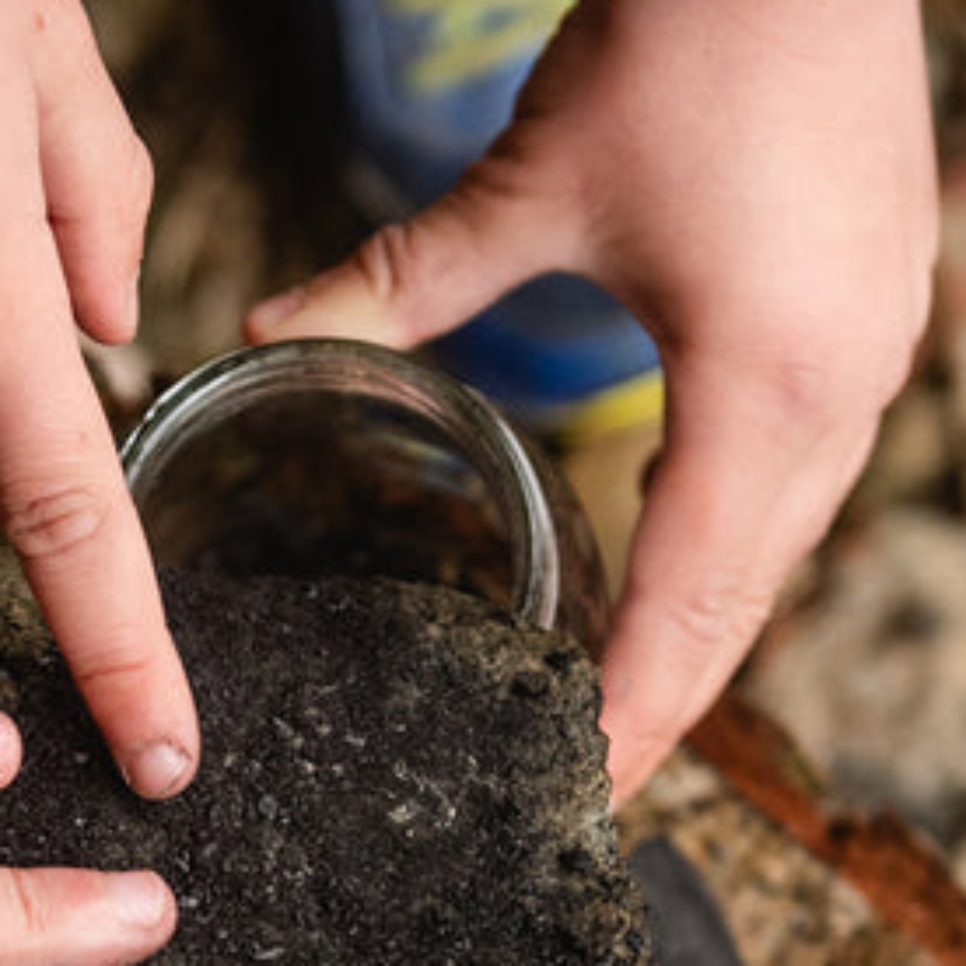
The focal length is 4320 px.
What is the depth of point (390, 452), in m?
0.594
